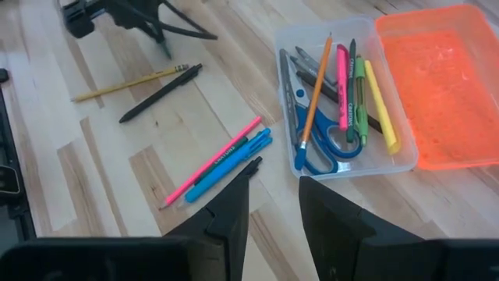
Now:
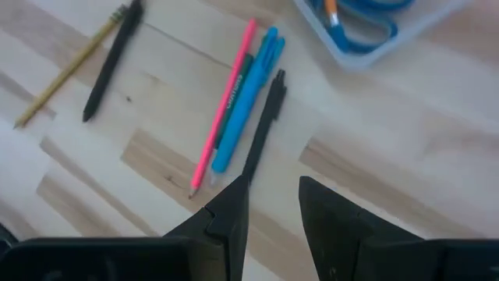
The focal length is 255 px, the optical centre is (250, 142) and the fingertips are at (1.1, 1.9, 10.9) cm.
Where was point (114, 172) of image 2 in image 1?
[118, 164]
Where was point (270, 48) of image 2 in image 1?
[260, 139]
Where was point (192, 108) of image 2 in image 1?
[193, 151]
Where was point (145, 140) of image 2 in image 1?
[151, 155]
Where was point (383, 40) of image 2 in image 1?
[326, 171]
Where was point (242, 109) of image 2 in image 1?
[223, 169]
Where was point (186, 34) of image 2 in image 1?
[215, 103]
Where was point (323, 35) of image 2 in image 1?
[292, 149]
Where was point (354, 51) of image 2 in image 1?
[306, 169]
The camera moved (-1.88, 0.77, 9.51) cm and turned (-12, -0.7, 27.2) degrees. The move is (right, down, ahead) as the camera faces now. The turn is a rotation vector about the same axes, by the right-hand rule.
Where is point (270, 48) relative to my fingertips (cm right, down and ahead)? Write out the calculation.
In image 1: (260, 139)
Lens distortion: small
With the camera's turn undone = (260, 139) rotated by (12, 0.7, -27.2) degrees = (248, 82)
Shift in y = 82 - 48 = 34 px
Pixels from centre = 82 - 142 = -60 px
Depth = (focal length * move down - pixels from centre * move ahead) / shift = (255 * 0.77 - (-60) * 9.51) / 34 = (196.35 - (-570.6)) / 34 = 766.95 / 34 = 22.6 cm
Right of the camera = (x - centre x) * depth / focal length = (270 - 250) * 22.6 / 255 = 1.8 cm
Down from the camera = (y - centre y) * depth / focal length = (48 - 142) * 22.6 / 255 = -8.3 cm
From the fingertips = (right, down, depth) - fingertips = (1.8, -8.3, 22.6) - (1.1, 1.9, 10.9) = (0.7, -10.2, 11.7) cm
Is that point where the fingertips would close? no
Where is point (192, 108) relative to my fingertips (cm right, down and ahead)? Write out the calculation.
In image 1: (193, 151)
Lens distortion: small
With the camera's turn undone = (193, 151) rotated by (12, 0.7, -27.2) degrees = (194, 124)
Shift in y = 124 - 108 = 16 px
Pixels from centre = 124 - 142 = -18 px
Depth = (focal length * move down - pixels from centre * move ahead) / shift = (255 * 0.77 - (-18) * 9.51) / 16 = (196.35 - (-171.18)) / 16 = 367.53 / 16 = 23.0 cm
Right of the camera = (x - centre x) * depth / focal length = (192 - 250) * 23.0 / 255 = -5.2 cm
Down from the camera = (y - centre y) * depth / focal length = (108 - 142) * 23.0 / 255 = -3.1 cm
From the fingertips = (right, down, depth) - fingertips = (-5.2, -3.1, 23.0) - (1.1, 1.9, 10.9) = (-6.3, -5.0, 12.1) cm
Is that point where the fingertips would close? no
